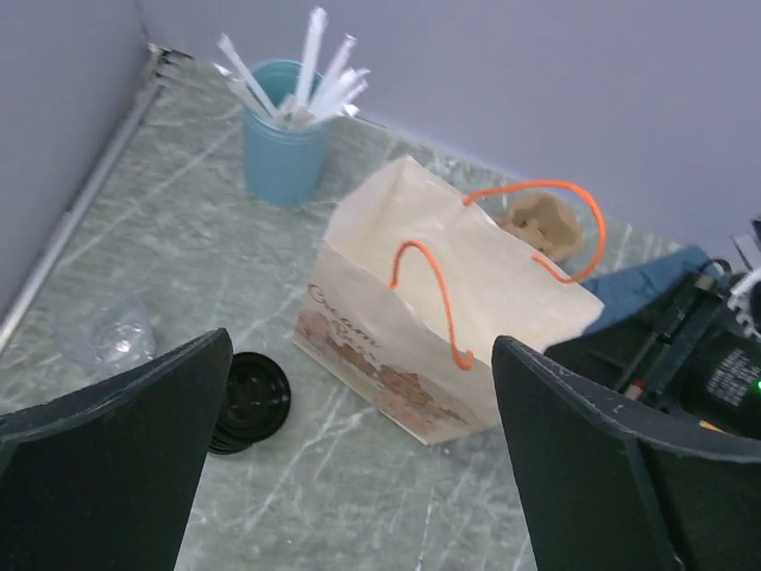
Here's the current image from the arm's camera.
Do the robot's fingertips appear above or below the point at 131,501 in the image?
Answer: above
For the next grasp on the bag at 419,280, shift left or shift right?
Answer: right
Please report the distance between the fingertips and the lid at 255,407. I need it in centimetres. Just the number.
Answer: 36.4
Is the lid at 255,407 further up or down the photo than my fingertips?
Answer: down
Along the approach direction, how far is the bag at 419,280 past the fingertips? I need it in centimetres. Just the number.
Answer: 24.8
